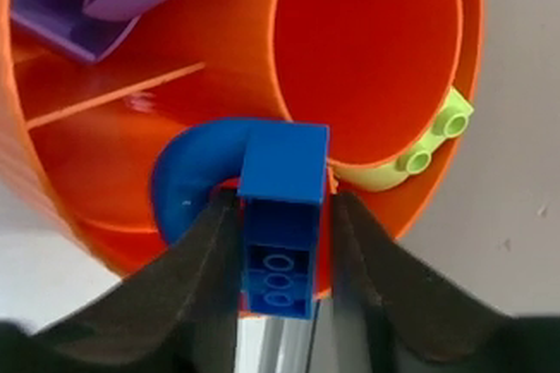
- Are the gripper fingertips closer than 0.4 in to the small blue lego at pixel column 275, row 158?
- no
